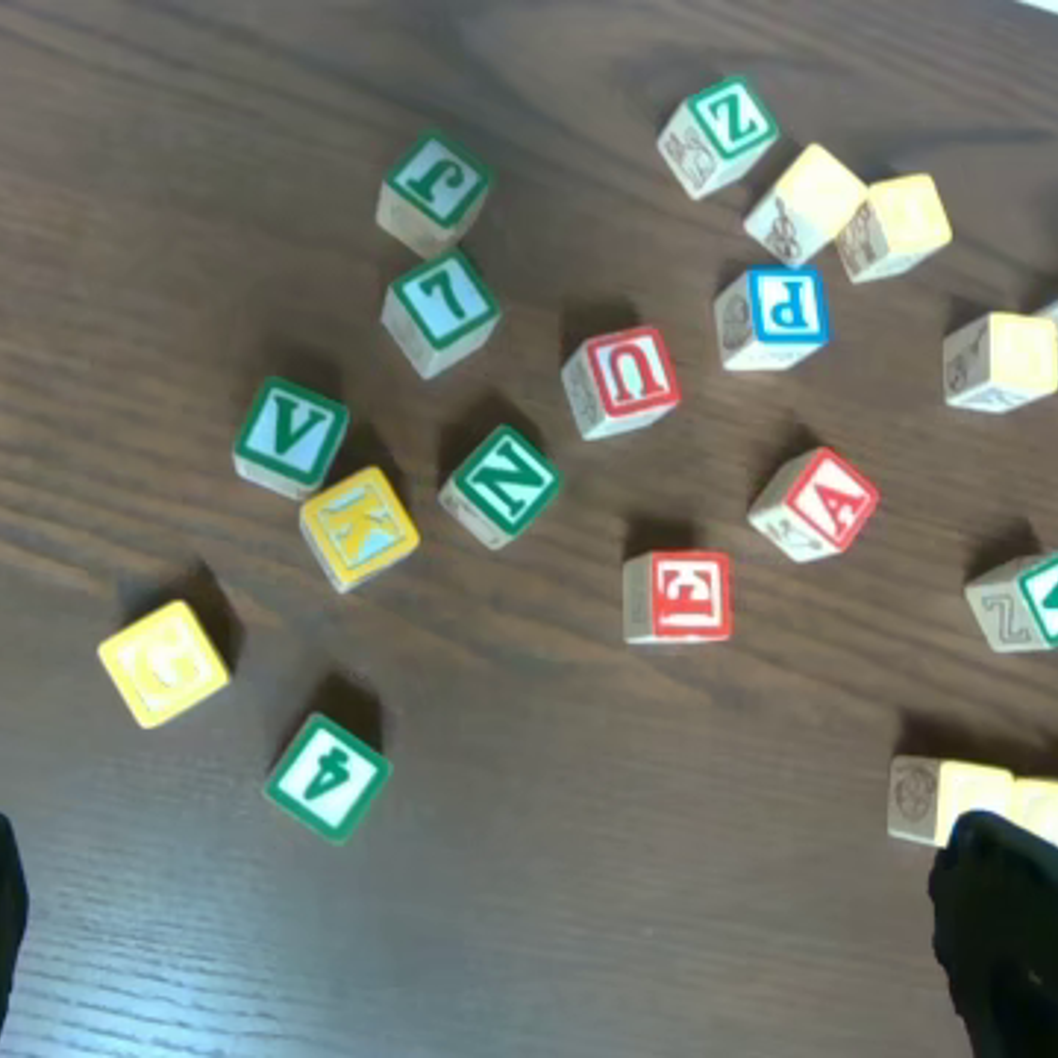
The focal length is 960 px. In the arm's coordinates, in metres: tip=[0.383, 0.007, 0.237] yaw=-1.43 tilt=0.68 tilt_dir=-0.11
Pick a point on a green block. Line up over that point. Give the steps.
Green block: pixel (330, 774)
Spot straight below the gripper: (328, 768)
Error right in the picture ≈ 0.001 m
Error up in the picture ≈ -0.002 m
Picture right, in the arm's axes = (cos(yaw), sin(yaw)) = (cos(-1.43), sin(-1.43)) = (0.140, -0.990)
Picture up, in the arm's axes = (-sin(yaw), cos(yaw)) = (0.990, 0.140)
Move = error right × picture right + error up × picture up = 0.001 × (0.140, -0.990) + (-0.002) × (0.990, 0.140) = (-0.002, -0.001) m
Target = tip + move = (0.383, 0.007) + (-0.002, -0.001) = (0.381, 0.006) m
Length of the move = √((-0.002)² + (-0.001)²) = 0.002 m
Already lined up (within 0.02 m)? 0.002 < 0.02, so yes
